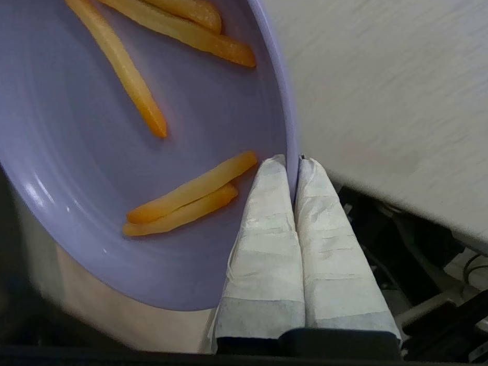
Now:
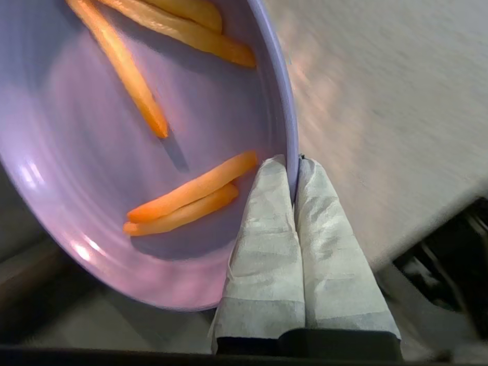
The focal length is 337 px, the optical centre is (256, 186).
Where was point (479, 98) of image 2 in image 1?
hidden
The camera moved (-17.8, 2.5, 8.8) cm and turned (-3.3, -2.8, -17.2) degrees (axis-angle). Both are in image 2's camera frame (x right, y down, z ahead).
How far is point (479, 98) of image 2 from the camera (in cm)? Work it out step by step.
Same point in image 1: hidden, so can't triangulate
Depth by eye ≈ 21.5 cm
